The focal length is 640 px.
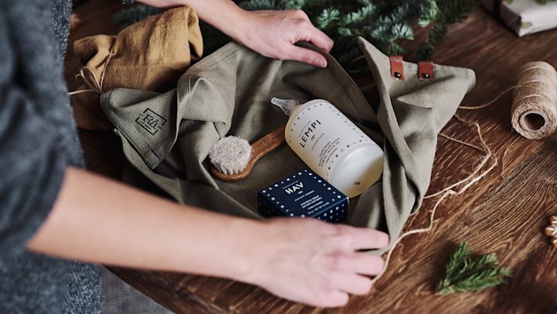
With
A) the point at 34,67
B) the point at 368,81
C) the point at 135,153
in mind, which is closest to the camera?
the point at 34,67

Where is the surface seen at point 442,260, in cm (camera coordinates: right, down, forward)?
(20, 12, 77)

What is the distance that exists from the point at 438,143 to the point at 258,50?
312 millimetres

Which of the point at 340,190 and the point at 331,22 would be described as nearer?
the point at 340,190

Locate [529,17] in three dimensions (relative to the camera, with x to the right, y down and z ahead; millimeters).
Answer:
(460, -255, 1170)

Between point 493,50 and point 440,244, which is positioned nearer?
point 440,244

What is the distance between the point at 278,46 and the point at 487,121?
0.35m

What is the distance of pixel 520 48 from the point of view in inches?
45.5

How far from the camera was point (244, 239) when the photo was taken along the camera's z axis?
65 cm

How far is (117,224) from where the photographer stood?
1.95ft

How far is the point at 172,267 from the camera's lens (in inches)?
24.8

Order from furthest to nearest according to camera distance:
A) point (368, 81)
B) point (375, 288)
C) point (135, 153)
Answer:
1. point (368, 81)
2. point (135, 153)
3. point (375, 288)

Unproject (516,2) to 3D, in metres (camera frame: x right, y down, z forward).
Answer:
(0.45, -0.29, 1.21)

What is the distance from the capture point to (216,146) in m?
0.87

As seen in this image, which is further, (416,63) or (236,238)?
(416,63)

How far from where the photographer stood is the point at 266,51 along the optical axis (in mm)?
1005

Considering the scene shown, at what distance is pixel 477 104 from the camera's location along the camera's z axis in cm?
103

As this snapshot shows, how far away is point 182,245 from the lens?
621 mm

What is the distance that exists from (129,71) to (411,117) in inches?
16.4

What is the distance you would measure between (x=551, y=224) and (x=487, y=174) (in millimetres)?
118

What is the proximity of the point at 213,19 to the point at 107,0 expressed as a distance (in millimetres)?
485

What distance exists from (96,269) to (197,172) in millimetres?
191

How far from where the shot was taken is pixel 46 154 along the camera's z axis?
1.78ft
